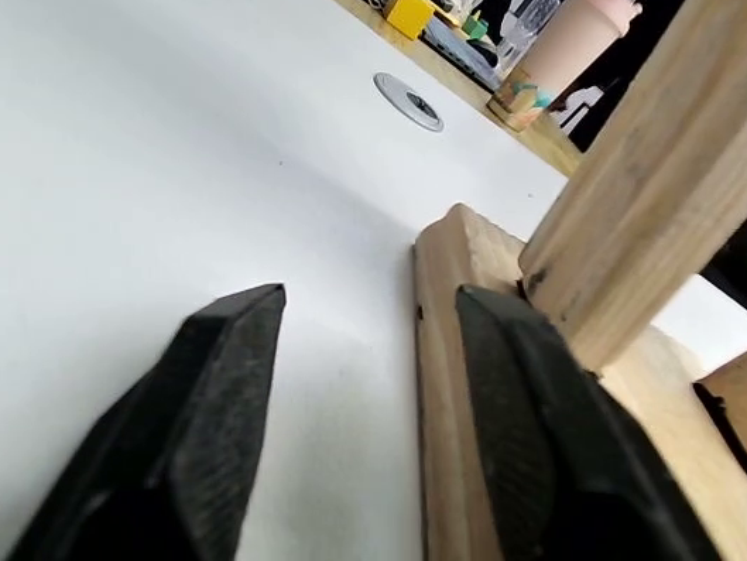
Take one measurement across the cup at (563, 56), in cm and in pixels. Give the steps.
True size ~ 7.0 cm
Edges: (538, 38), (582, 71)
Size in the image = sqrt((582 - 538)**2 + (71 - 38)**2) = 55 px
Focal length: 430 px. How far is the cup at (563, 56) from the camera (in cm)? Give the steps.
Depth = focal length * true size / size in the image = 430 * 7.0 / 55 = 54.7 cm
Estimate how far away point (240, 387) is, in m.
0.07
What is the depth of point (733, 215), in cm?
9.3
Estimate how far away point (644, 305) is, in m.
0.11
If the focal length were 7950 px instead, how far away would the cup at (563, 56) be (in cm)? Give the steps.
Depth = focal length * true size / size in the image = 7950 * 7.0 / 55 = 1011.8 cm
